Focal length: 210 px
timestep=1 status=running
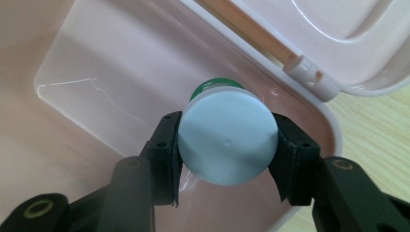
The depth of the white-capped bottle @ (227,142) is 8.4 cm.
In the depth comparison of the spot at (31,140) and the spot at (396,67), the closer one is the spot at (396,67).
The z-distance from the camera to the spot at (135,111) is 21.9 cm.
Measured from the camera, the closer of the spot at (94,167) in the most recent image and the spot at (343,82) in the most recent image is the spot at (343,82) in the most recent image.
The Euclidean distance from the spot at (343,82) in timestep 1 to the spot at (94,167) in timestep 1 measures 20.5 cm.
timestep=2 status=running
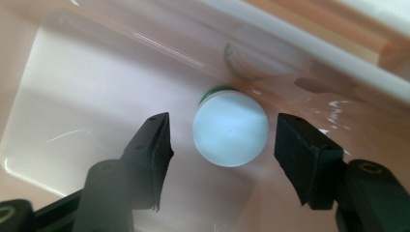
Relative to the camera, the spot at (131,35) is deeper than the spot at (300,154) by 7.5 cm.
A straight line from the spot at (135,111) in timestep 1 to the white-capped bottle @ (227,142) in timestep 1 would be 15.9 cm long.
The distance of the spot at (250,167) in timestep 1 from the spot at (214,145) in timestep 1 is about 1.8 cm.
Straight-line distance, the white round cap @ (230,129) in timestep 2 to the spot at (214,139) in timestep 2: 1.0 cm.
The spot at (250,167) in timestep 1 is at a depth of 8.6 cm.
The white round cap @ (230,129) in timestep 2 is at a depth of 11.0 cm.
